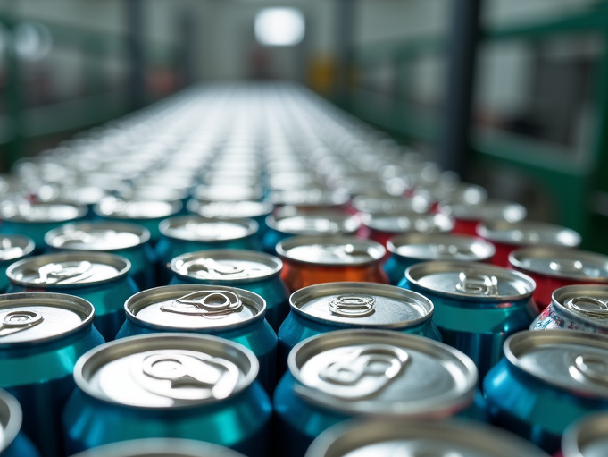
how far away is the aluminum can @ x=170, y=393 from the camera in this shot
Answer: 25.2 cm
